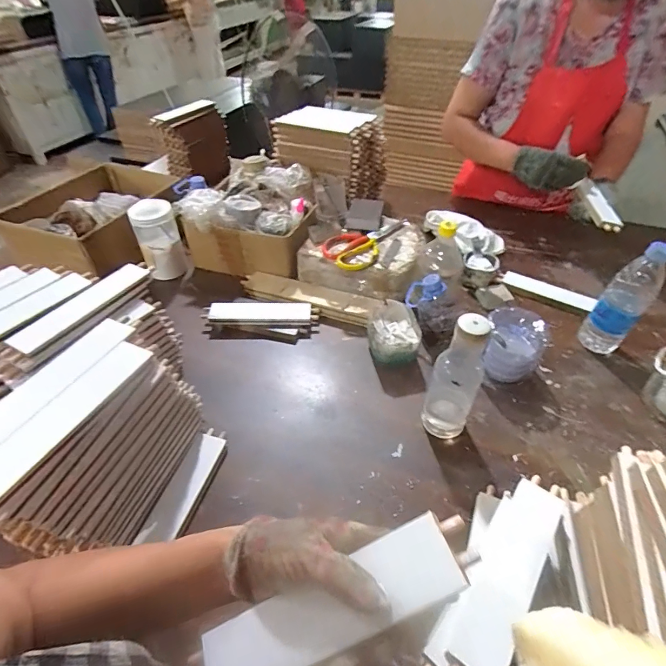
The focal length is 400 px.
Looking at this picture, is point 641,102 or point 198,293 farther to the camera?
point 641,102

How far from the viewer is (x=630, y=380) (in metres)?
0.677

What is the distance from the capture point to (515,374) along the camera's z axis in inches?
25.80

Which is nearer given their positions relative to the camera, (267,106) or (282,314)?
(282,314)

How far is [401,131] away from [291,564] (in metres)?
1.898

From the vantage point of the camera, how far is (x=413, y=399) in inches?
25.48

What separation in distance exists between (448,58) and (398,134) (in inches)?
13.46

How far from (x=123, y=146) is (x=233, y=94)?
0.800 metres

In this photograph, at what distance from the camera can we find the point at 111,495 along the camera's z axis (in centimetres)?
44.0

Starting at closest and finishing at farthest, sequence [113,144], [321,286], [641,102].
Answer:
[321,286]
[641,102]
[113,144]

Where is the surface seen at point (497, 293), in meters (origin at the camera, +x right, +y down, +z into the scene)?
(0.336, -0.081, 0.814)

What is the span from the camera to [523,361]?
2.064 ft

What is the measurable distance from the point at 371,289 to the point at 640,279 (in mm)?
432

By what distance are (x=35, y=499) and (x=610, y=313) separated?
81.4 centimetres

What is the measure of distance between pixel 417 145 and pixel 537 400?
5.108ft

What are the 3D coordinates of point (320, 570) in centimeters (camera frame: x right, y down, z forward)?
(-0.8, 15.5, 26.0)

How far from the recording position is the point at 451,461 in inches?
22.89

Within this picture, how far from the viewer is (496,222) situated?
3.713 ft

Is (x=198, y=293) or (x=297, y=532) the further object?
(x=198, y=293)

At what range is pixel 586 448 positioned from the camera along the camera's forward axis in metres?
0.584

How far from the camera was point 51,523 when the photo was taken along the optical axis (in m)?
0.371

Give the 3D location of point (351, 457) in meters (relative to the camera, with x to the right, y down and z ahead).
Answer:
(0.026, 0.181, 0.582)

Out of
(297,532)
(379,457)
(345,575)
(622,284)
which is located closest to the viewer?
(345,575)
